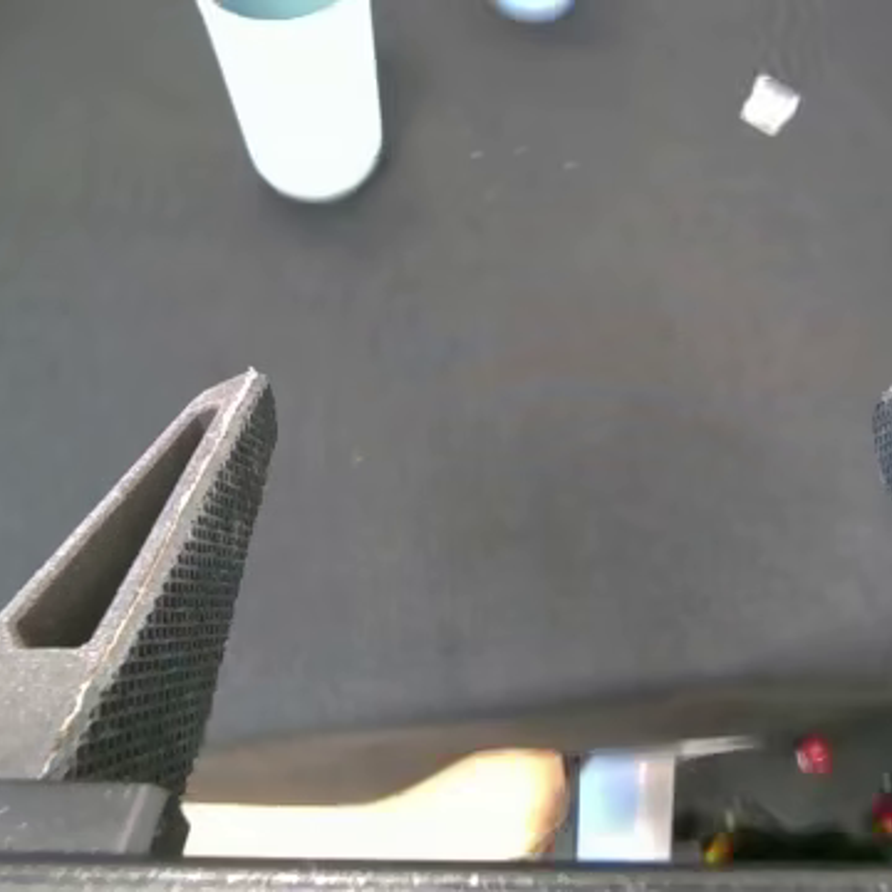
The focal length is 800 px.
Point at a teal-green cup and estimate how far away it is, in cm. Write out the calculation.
Pixel: (298, 95)
Edges: (233, 104), (378, 91)
Apparent size = sqrt((378 - 233)^2 + (104 - 91)^2) = 146 px
Real size ≈ 6.4 cm
Distance from the camera = focal length * real size / apparent size = 800 * 6.4 / 146 = 35.1 cm
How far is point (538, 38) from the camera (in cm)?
46.1
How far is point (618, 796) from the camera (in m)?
0.288
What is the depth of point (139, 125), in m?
0.419
